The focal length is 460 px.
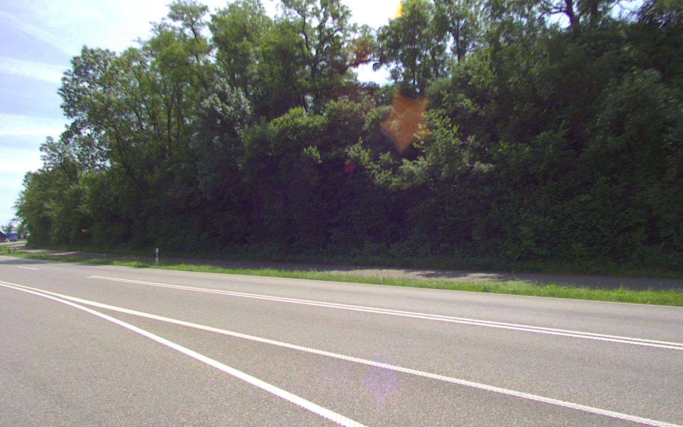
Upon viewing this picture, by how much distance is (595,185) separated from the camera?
20.3 m

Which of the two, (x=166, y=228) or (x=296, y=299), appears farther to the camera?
(x=166, y=228)

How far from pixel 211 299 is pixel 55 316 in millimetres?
3366

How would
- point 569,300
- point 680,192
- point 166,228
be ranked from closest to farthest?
point 569,300 < point 680,192 < point 166,228

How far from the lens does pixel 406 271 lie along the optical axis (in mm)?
20611

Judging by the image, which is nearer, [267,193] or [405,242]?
[405,242]

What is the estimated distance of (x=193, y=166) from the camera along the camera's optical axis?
38.7 metres

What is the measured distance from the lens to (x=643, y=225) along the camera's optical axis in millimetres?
18217

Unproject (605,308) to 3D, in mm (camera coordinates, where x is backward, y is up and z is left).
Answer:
(-8787, -1778, -5082)

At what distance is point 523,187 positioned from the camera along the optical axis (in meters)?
19.6

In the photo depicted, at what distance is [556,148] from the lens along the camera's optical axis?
60.5 ft

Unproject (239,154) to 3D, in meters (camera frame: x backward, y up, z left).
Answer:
(-32.38, 4.02, 7.14)

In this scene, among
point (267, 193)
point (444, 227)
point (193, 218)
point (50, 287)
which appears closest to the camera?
point (50, 287)

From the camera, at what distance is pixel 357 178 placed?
84.4 feet

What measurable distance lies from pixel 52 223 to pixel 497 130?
7260 cm

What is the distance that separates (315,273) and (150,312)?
1047 cm

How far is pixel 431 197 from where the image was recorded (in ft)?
79.9

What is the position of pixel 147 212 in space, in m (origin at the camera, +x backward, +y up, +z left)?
(-42.94, 0.06, 18.14)

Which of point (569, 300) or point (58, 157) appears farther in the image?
point (58, 157)

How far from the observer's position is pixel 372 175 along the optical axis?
2522cm

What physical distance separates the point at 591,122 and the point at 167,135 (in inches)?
1577

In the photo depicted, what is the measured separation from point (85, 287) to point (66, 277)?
5.46m

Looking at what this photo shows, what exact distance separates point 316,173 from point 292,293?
1507 cm
